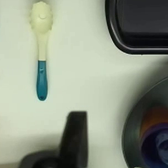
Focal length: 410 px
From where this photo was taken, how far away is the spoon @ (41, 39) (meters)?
Looks like 0.622 m.
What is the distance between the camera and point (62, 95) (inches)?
Estimated at 26.5 in.
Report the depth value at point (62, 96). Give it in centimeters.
It's 67.3 cm away.
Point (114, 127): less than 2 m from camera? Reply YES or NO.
YES
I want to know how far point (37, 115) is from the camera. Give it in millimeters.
I'd say 687 mm.
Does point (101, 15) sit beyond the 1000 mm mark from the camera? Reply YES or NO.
NO
